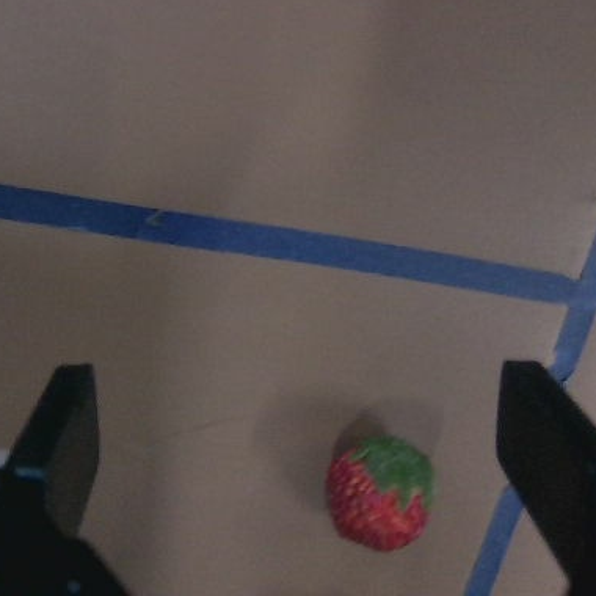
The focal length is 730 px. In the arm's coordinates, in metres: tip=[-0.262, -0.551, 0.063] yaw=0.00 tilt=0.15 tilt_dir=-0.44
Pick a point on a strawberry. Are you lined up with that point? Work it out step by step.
Strawberry: at (378, 486)
Going straight down, the gripper lands at: (259, 295)
Error right in the image: about 0.030 m
Error up in the image: about -0.051 m
Image right, in the arm's axes = (cos(yaw), sin(yaw)) = (cos(0.00), sin(0.00)) = (1.000, 0.000)
Image up, in the arm's axes = (-sin(yaw), cos(yaw)) = (0.000, 1.000)
Move = error right * image right + error up * image up = 0.030 * (1.000, 0.000) + (-0.051) * (0.000, 1.000) = (0.030, -0.051) m
Target = tip + move = (-0.262, -0.551) + (0.030, -0.051) = (-0.232, -0.602) m
Distance to move = sqrt(0.030^2 + (-0.051)^2) = 0.059 m
Lined up (within 0.02 m)? 0.059 >= 0.02, so no
